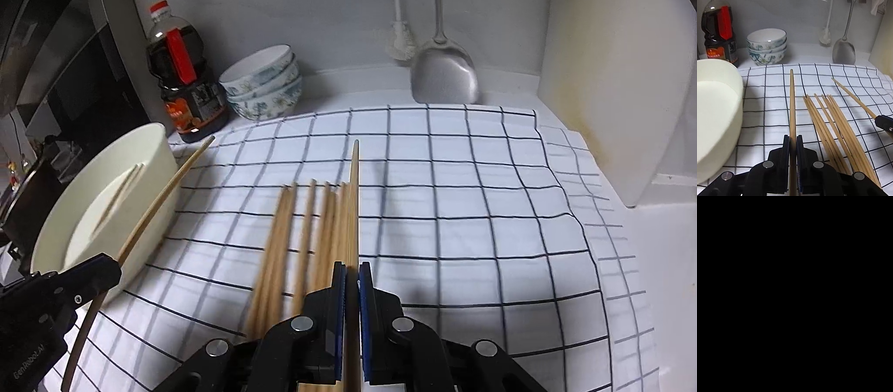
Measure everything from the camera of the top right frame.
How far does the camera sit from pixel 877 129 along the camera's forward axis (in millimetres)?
249

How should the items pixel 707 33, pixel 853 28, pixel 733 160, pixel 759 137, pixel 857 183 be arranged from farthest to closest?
pixel 853 28
pixel 707 33
pixel 759 137
pixel 733 160
pixel 857 183

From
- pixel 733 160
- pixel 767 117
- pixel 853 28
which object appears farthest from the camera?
pixel 853 28

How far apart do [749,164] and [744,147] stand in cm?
3.3

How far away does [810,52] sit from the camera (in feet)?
1.568

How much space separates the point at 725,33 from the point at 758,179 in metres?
0.358

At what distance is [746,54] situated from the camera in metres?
0.422

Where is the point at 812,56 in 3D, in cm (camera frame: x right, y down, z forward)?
(6.8, -15.8, 48.4)

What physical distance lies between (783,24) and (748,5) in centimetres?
13.7

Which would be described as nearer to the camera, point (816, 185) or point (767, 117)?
point (816, 185)

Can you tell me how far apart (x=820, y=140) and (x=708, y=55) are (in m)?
0.370

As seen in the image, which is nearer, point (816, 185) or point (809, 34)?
point (816, 185)

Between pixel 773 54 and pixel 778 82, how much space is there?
84 millimetres

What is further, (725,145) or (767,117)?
(767,117)

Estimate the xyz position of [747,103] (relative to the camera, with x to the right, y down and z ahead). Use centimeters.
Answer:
(-10.2, 1.2, 27.1)

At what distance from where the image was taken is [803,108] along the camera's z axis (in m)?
0.275

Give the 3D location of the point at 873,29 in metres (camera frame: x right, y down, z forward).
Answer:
(0.336, -0.302, 0.441)

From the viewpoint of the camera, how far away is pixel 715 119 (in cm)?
20.6

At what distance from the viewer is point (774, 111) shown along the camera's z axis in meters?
0.262

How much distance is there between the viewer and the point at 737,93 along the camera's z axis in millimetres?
251

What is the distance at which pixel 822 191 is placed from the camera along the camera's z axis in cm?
5.4

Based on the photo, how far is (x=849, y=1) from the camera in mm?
330

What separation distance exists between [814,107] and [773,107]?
0.284 ft
